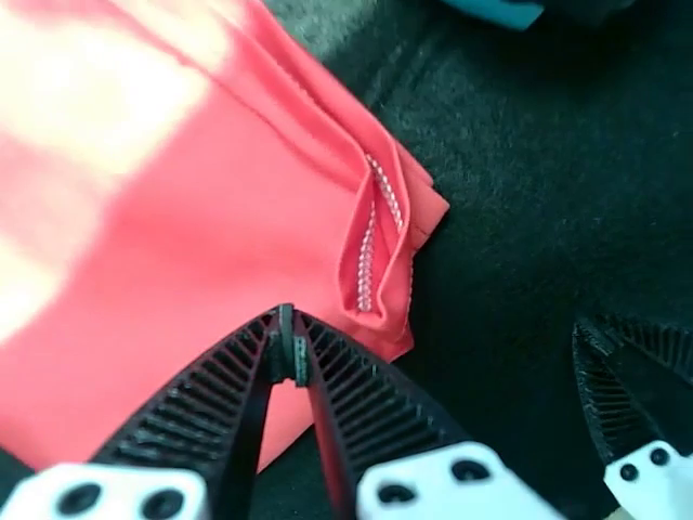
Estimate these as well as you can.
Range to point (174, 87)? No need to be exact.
0.17 m

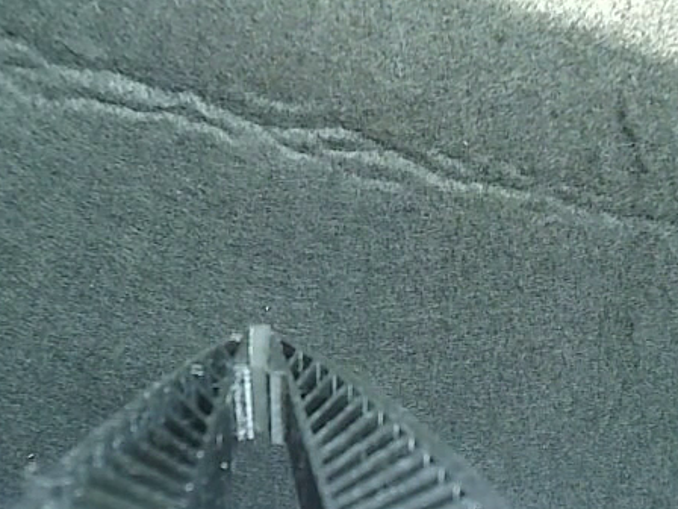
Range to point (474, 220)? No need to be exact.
0.21 m

